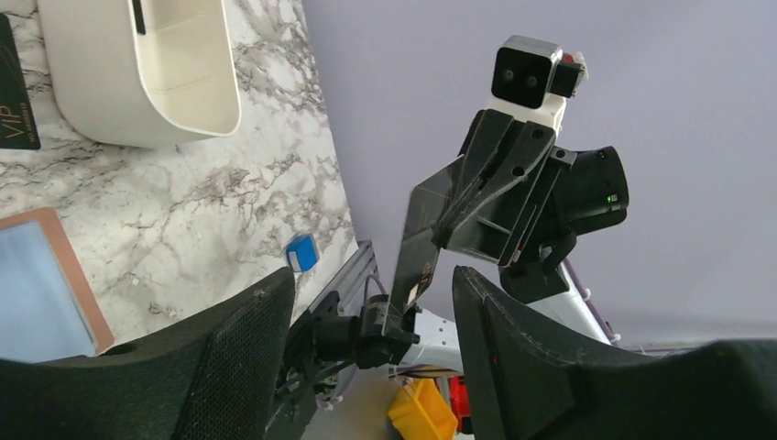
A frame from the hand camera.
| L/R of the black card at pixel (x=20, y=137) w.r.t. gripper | left |
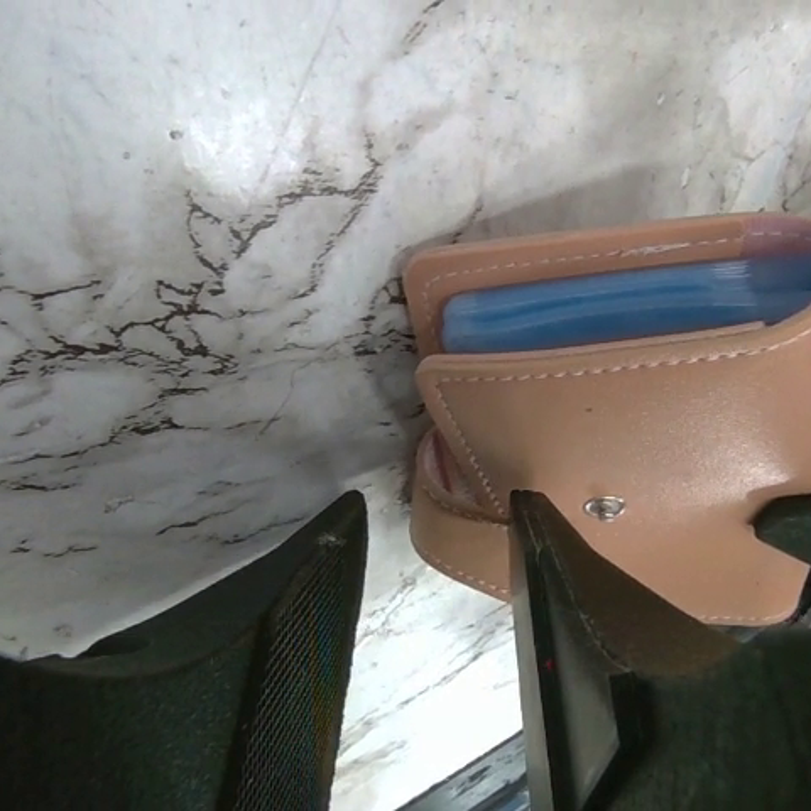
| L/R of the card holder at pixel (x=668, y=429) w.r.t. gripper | right |
